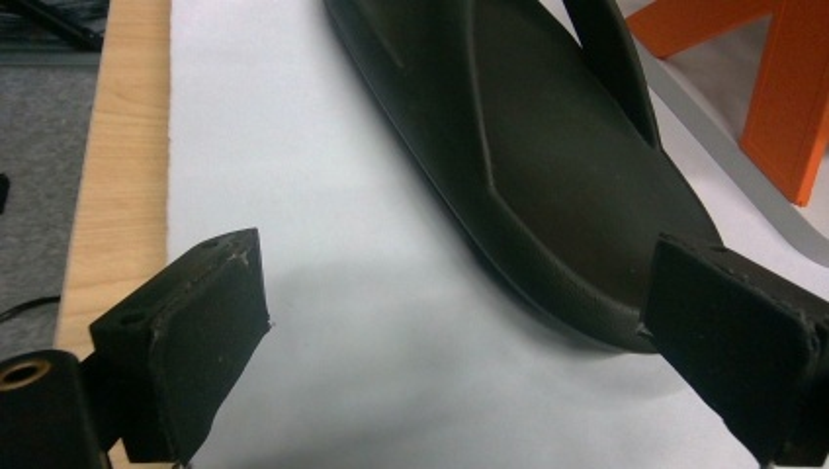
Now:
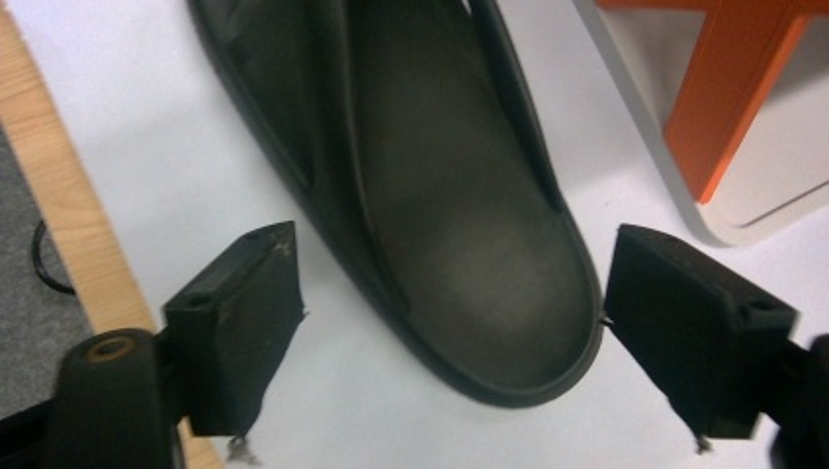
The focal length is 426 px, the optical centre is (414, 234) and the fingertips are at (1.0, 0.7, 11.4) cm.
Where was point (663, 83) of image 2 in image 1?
[726, 115]
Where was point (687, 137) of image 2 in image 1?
[768, 141]
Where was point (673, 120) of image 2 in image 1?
[748, 130]
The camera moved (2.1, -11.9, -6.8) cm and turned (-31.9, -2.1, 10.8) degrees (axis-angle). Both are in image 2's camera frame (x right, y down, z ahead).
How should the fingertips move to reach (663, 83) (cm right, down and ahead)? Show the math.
Match in image 1: (726, 115)
Lens distortion: small
Without the rotation = (726, 115) rotated by (31.9, 2.1, -10.8) degrees = (847, -354)
Disparity in y = -354 - 83 = -437 px
Pixels from centre = -354 - 234 = -588 px
Depth = (focal length * move down - pixels from centre * move ahead) / disparity = (426 * (-11.9) - (-588) * (-6.8)) / (-437) = (-5069.4 - 3998.4) / (-437) = -9067.8 / (-437) = 20.8 cm
Right of the camera ≈ 12.3 cm
Down from the camera ≈ -7.5 cm
Offset = (right, down, depth) - fingertips = (12.3, -7.5, 20.8) - (1.0, 0.7, 11.4) = (11.3, -8.2, 9.4) cm
Between the fingers? no
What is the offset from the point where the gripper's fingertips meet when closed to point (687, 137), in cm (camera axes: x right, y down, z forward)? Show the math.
Match in image 1: (768, 141)
Lens distortion: small
Without the rotation = (768, 141) rotated by (31.9, 2.1, -10.8) degrees = (901, -311)
Disparity in y = -311 - 137 = -448 px
Pixels from centre = -311 - 234 = -545 px
Depth = (focal length * move down - pixels from centre * move ahead) / disparity = (426 * (-11.9) - (-545) * (-6.8)) / (-448) = (-5069.4 - 3706) / (-448) = -8775.4 / (-448) = 19.6 cm
Right of the camera = (x - centre x) * depth / focal length = (687 - 414) * 19.6 / 426 = 12.6 cm
Down from the camera = (y - centre y) * depth / focal length = (137 - 234) * 19.6 / 426 = -4.5 cm
Offset = (right, down, depth) - fingertips = (12.6, -4.5, 19.6) - (1.0, 0.7, 11.4) = (11.6, -5.2, 8.2) cm
Between the fingers? no
